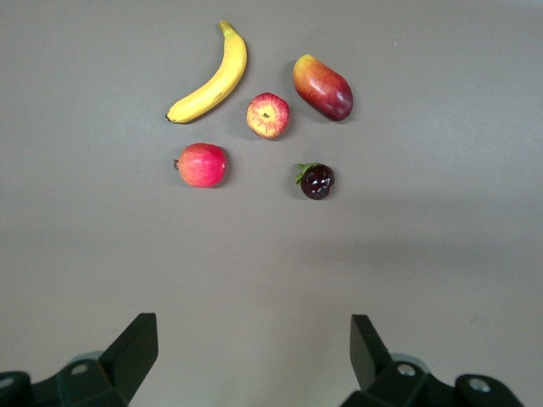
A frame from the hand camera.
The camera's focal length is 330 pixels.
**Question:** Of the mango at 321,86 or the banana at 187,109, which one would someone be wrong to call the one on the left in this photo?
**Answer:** the mango

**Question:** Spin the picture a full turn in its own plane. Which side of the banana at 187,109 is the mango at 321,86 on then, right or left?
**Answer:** right

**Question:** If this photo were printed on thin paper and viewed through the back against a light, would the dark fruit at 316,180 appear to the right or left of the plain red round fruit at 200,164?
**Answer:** left

